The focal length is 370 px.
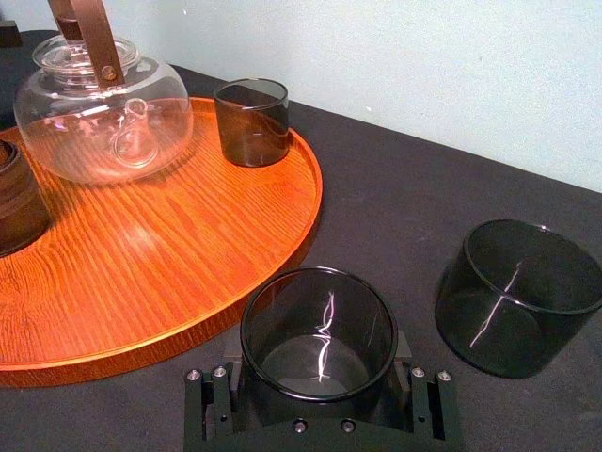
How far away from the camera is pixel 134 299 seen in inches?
8.95

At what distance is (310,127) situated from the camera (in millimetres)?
414

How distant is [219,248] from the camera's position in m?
0.26

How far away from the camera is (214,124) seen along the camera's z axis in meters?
0.41

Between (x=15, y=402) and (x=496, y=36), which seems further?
(x=496, y=36)

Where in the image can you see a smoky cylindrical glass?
(316, 330)

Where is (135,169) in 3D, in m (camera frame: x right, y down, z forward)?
(-0.138, -0.051, 0.305)

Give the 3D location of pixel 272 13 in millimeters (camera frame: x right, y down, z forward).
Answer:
(-36, -256, 432)

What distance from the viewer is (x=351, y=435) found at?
0.12 m

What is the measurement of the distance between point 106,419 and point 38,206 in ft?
0.55

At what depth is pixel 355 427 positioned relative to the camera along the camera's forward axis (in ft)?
0.40

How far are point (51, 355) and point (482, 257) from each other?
0.813 feet

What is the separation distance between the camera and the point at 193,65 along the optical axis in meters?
0.56

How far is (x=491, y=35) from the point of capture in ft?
1.05

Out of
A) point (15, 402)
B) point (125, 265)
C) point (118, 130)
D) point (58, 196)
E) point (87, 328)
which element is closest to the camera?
point (15, 402)

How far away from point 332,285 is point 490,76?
277 mm

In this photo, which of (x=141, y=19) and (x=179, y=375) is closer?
(x=179, y=375)

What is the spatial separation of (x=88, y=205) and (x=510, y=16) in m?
0.38
